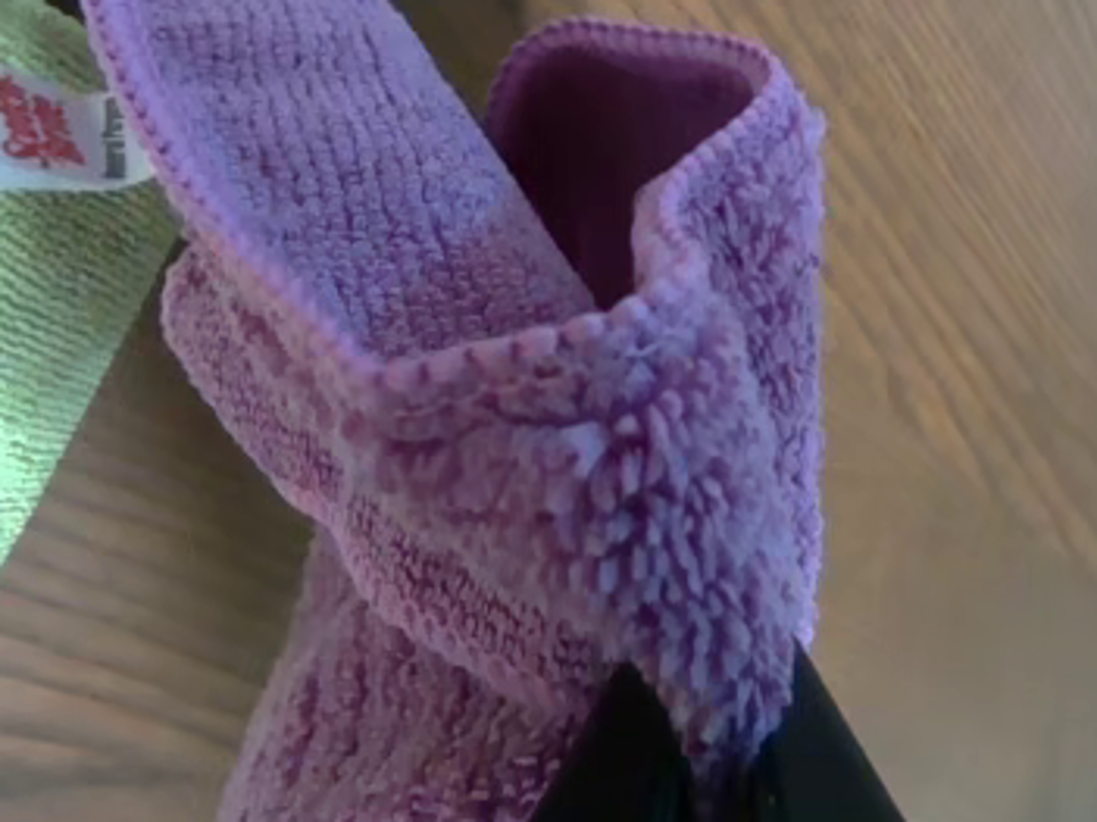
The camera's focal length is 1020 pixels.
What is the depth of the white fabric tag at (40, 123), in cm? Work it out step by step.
Physical span ≈ 1.8 cm
Edge pixels: (40, 76), (40, 192)
Span in pixels = 192 - 76 = 116 px
Distance from the camera = focal length * physical span / span in pixels = 1020 * 1.8 / 116 = 15.8 cm
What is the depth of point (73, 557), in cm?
20.7
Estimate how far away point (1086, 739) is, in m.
0.569
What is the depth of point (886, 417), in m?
0.387
